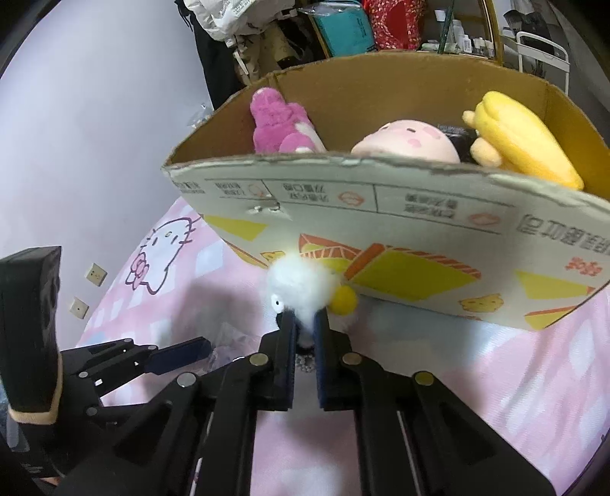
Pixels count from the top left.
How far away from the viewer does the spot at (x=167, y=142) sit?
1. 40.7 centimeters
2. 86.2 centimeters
2
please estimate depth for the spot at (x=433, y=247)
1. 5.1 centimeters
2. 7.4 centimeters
2
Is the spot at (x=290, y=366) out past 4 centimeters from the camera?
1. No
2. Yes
2
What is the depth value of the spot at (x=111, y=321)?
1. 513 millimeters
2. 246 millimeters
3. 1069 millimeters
2
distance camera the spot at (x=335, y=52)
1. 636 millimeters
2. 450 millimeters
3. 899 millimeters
1
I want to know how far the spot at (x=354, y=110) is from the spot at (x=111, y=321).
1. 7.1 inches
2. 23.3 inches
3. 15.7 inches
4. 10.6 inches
3
